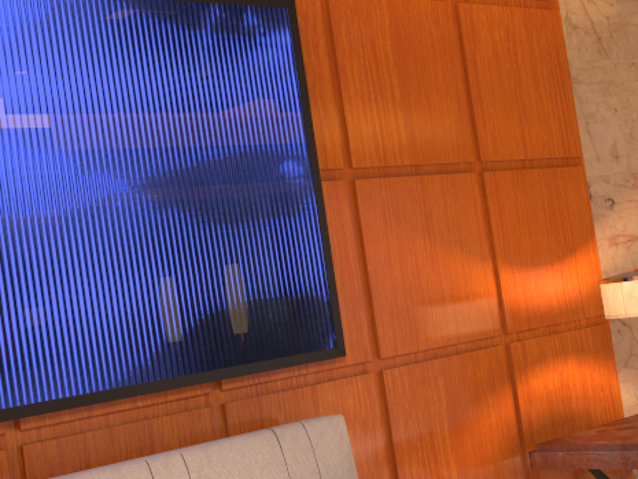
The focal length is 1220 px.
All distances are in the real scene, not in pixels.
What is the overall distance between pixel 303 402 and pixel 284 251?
59 centimetres

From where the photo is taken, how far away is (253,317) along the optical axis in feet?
15.0

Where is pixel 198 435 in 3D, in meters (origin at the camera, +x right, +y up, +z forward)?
(-0.43, -0.71, 4.42)

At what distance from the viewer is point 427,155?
5.35 metres

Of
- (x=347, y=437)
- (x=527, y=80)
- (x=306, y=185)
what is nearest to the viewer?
(x=347, y=437)

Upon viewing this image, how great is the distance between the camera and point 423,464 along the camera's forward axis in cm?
509

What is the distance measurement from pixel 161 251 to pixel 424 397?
1.43m

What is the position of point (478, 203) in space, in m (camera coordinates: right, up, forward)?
(0.73, 0.16, 5.52)

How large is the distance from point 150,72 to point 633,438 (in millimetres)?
2470

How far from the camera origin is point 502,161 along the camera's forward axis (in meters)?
5.70

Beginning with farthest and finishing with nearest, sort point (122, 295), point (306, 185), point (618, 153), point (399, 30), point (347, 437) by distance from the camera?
point (618, 153)
point (399, 30)
point (306, 185)
point (347, 437)
point (122, 295)

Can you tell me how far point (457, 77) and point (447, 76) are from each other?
0.06 m

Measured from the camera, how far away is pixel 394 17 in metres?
5.34

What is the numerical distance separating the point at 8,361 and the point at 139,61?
3.87 feet

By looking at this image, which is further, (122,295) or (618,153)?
(618,153)

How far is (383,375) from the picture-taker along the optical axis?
5021mm

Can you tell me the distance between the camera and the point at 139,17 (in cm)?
443

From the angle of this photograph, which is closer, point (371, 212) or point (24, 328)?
point (24, 328)

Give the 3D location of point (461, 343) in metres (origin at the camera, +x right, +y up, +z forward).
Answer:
(0.63, -0.46, 5.37)

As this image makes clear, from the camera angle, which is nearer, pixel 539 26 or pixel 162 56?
pixel 162 56

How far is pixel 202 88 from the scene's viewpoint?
456 centimetres

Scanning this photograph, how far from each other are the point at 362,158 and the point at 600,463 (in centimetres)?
160

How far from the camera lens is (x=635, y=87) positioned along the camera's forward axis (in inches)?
257
